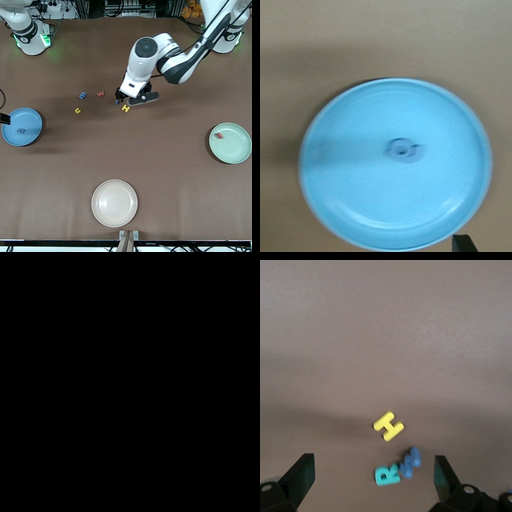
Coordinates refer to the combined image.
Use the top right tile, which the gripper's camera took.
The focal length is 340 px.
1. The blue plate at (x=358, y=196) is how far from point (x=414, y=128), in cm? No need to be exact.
Best guess: 10 cm.
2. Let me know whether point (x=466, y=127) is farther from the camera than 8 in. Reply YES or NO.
YES.
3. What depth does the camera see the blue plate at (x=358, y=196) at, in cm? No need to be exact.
Estimated at 38 cm.
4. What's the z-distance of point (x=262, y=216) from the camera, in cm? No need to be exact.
Looks like 39 cm.
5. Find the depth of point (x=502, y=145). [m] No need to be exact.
That's 0.37 m.
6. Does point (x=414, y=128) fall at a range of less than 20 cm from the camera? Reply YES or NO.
NO.
